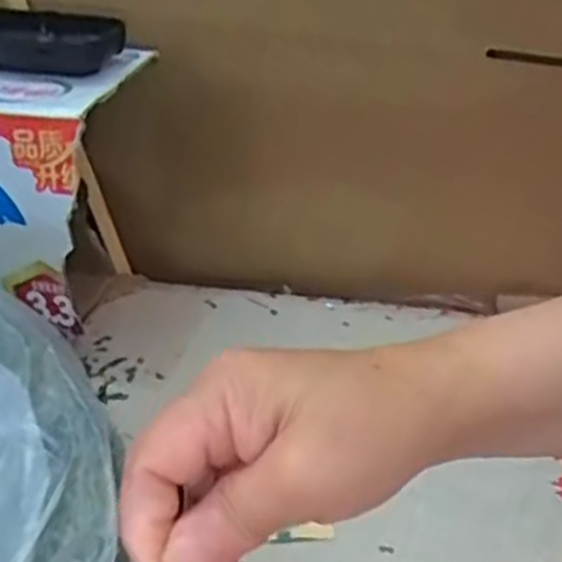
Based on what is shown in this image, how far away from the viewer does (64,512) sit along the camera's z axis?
344mm

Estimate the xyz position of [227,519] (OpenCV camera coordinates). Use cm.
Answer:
(-1.6, 7.4, 24.8)

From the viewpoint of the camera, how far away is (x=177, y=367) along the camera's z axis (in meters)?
0.583

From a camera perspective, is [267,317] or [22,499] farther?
[267,317]

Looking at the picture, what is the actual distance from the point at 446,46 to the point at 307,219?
20.7 cm

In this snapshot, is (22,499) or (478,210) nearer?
(22,499)

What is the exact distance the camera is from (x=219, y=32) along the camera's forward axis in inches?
22.34

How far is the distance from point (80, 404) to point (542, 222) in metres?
0.370

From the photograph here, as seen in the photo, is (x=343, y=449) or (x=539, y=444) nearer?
(x=343, y=449)

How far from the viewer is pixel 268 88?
23.20 inches

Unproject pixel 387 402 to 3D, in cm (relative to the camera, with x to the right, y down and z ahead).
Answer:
(3.3, 3.8, 24.6)

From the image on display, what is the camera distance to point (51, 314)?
21.90 inches

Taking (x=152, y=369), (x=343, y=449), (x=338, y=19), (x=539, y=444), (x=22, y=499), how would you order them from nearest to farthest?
(x=343, y=449) < (x=539, y=444) < (x=22, y=499) < (x=338, y=19) < (x=152, y=369)

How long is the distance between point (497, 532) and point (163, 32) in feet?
1.346

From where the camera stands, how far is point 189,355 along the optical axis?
594 millimetres

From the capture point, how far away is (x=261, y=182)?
0.666 meters

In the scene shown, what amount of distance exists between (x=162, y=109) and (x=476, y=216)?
26.2 cm

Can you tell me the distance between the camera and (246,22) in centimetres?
54.7

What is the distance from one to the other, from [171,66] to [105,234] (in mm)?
146

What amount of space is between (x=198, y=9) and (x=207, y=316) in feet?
0.750

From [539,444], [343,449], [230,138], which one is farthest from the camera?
[230,138]

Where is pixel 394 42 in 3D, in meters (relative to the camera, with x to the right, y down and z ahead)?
(0.074, -0.155, 0.512)

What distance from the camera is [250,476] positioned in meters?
0.243
